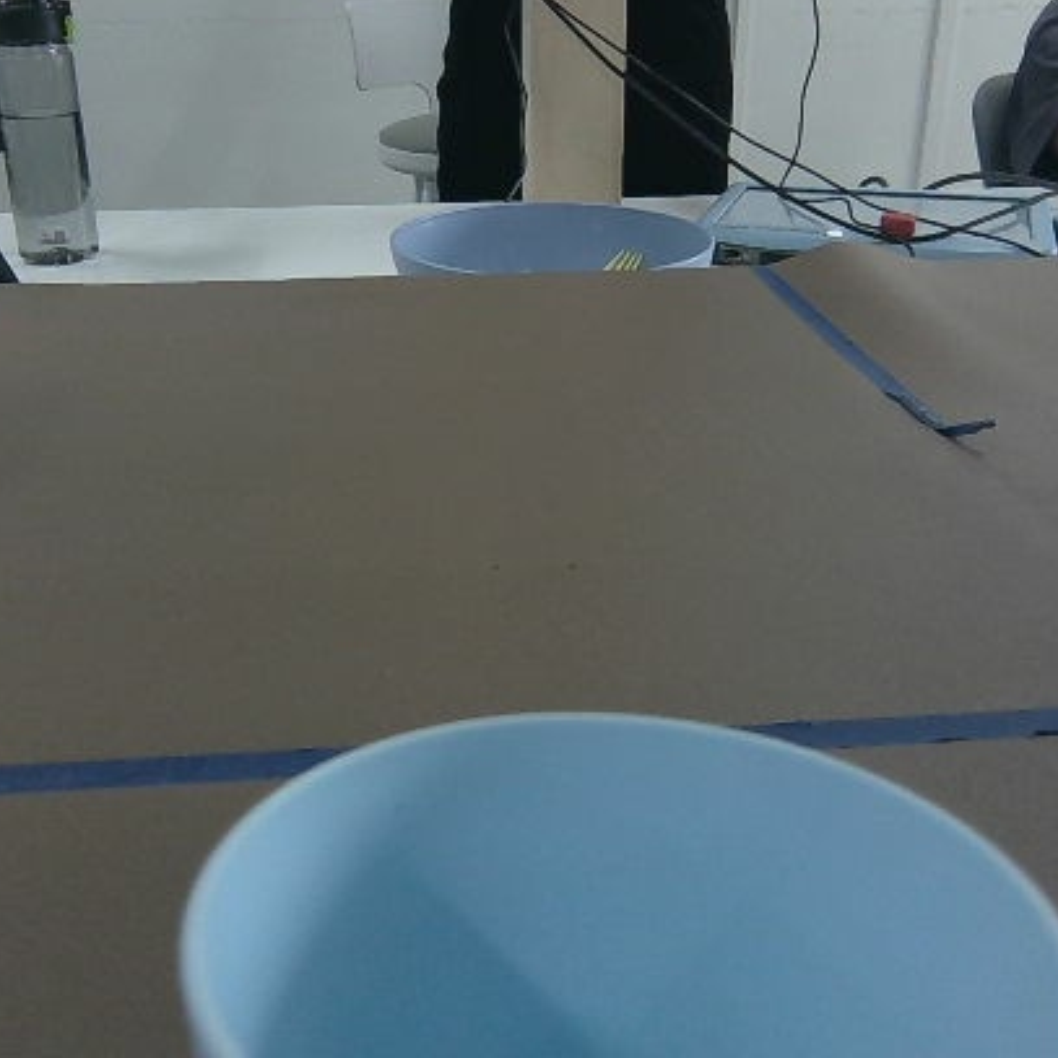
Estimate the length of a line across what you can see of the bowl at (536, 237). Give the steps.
Actual size ≈ 19.7 cm
Edge pixels: (391, 239), (710, 239)
Size in the image = 710 - 391 = 319 px
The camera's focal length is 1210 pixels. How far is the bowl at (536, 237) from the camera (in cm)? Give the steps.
Distance from the camera = focal length · actual size / size in the image = 1210 · 19.7 / 319 = 74.7 cm
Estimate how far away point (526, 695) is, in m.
0.287
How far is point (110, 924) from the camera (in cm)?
22.2
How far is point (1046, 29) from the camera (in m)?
1.435
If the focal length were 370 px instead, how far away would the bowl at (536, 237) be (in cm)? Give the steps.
Distance from the camera = focal length · actual size / size in the image = 370 · 19.7 / 319 = 22.8 cm
